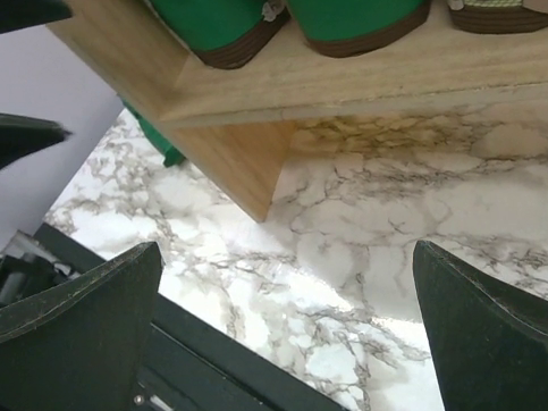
the wooden shelf @ <413, 68> range from camera = 309 millimeters.
closer one (point <208, 86>, point <75, 100>) = Point <208, 86>.
point <9, 39> distance from the wooden shelf @ <413, 68> = 721 millimeters.
